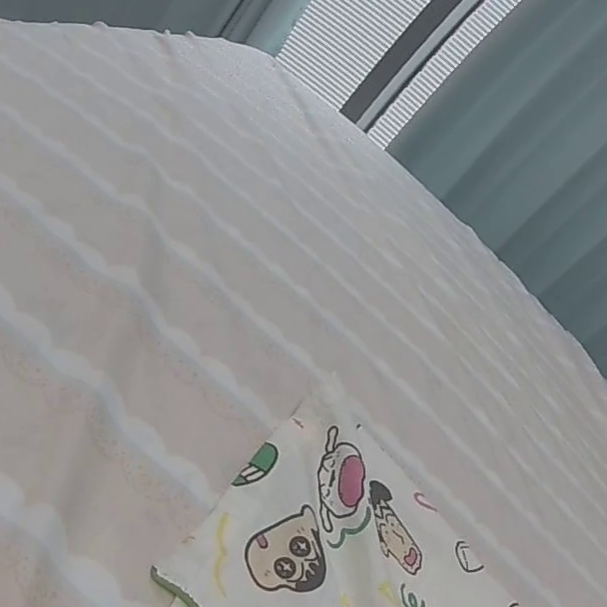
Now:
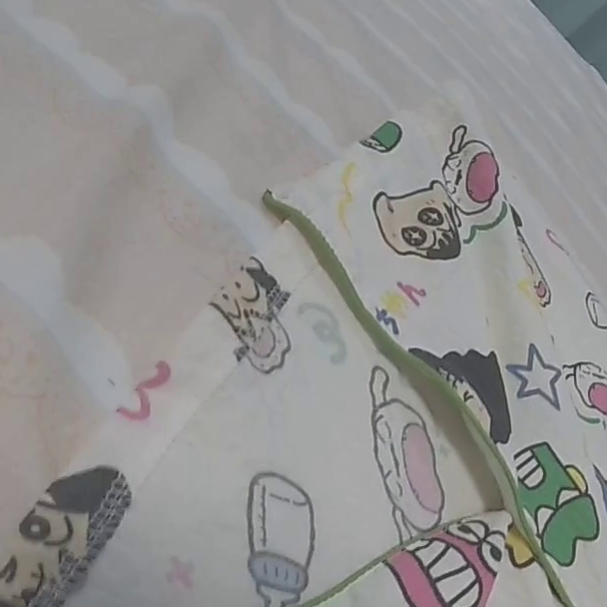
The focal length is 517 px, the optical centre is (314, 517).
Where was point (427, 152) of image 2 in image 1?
[300, 467]
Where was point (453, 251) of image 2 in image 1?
[319, 578]
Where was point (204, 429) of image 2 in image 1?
out of view
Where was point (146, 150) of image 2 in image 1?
[46, 577]
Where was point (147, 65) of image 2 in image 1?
[37, 464]
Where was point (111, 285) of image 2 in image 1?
out of view
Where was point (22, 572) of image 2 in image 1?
out of view
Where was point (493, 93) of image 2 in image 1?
[366, 331]
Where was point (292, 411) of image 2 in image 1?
out of view
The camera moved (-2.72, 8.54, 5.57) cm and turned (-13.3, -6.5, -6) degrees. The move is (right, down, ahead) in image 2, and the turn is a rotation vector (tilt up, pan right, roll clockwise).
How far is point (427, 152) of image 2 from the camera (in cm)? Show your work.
Same point in image 1: (300, 467)
Lens distortion: too large to triangulate
Depth ≈ 21.6 cm
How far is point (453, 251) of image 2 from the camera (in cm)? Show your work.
Same point in image 1: (319, 578)
Lens distortion: too large to triangulate
Depth ≈ 20.0 cm
